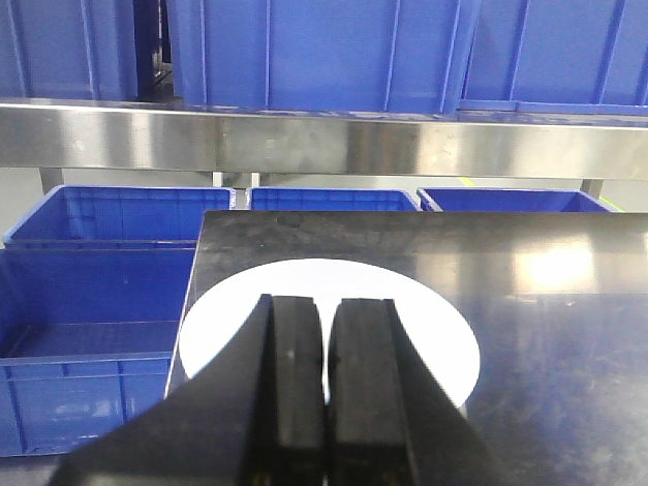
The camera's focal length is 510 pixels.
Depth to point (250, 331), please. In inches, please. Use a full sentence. In camera coordinates, point (250, 331) has a depth of 3.9 in.
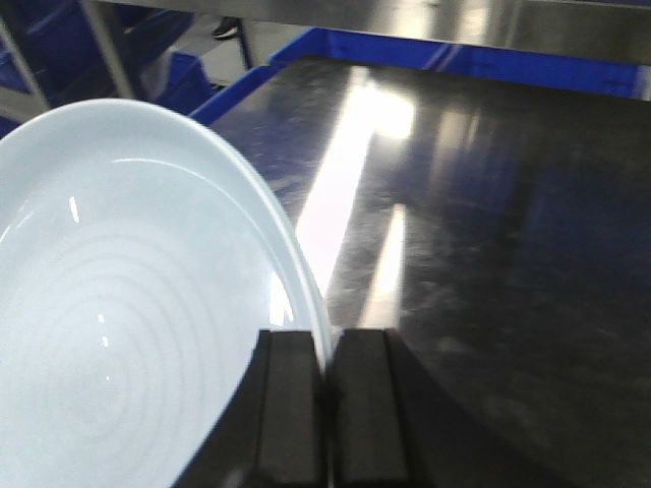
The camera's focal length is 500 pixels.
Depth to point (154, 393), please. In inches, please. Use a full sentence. In camera coordinates, point (154, 393) has a depth of 7.1 in.
